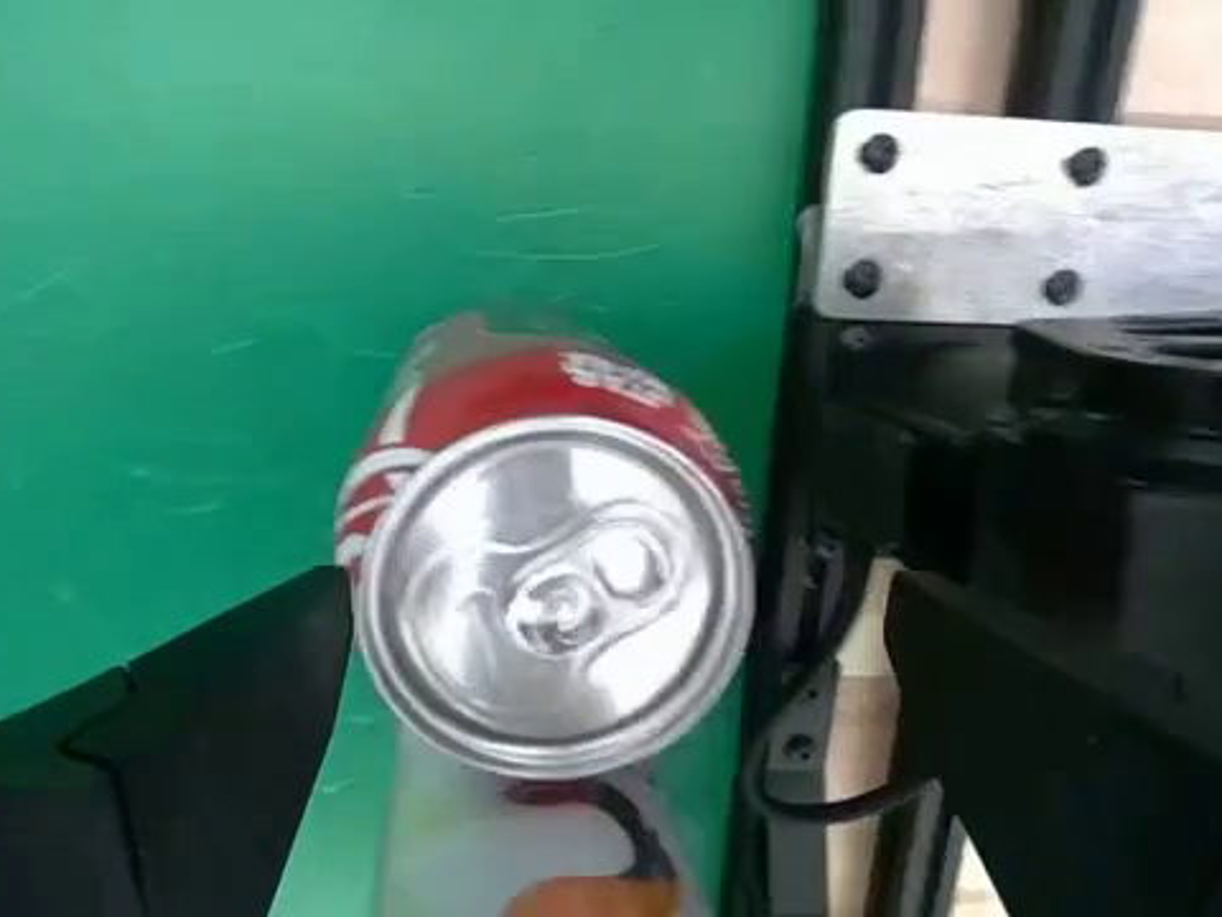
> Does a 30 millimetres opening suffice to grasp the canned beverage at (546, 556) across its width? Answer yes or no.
no
